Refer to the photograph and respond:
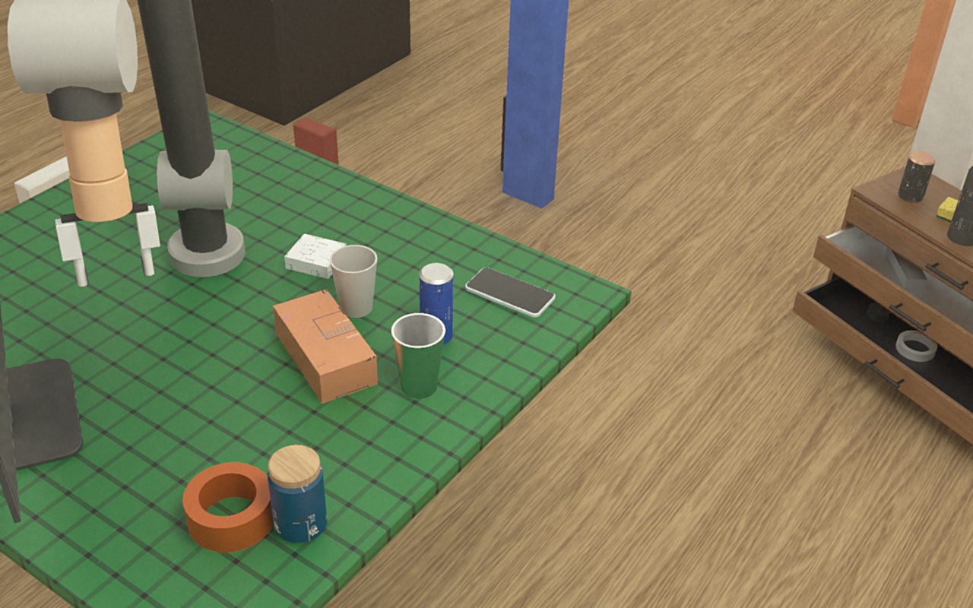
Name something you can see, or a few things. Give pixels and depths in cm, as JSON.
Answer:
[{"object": "cup", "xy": [418, 359], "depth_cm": 166.5}, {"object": "jar", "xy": [297, 493], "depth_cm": 143.8}]

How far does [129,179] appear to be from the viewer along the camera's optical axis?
2.183 meters

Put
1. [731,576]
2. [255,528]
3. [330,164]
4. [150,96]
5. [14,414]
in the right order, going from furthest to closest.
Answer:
[150,96], [731,576], [330,164], [14,414], [255,528]

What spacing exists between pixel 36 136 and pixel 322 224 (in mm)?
2318

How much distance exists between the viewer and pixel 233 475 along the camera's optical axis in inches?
60.47

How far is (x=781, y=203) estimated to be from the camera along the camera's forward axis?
3.758 m

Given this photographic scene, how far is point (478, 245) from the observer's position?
2.043 meters

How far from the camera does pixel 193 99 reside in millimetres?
1760

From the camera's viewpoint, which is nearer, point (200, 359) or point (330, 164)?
point (200, 359)

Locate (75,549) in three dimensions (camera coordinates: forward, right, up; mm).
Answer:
(1485, -538, -322)

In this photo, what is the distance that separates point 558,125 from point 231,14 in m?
1.250

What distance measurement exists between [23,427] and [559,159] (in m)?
2.564

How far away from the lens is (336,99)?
4230 mm

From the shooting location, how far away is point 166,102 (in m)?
1.754

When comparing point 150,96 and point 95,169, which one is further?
point 150,96

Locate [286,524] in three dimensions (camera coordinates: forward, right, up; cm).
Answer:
(147.7, -26.0, -28.8)

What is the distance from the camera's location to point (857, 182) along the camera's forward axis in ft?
12.701

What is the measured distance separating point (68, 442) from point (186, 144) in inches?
19.79
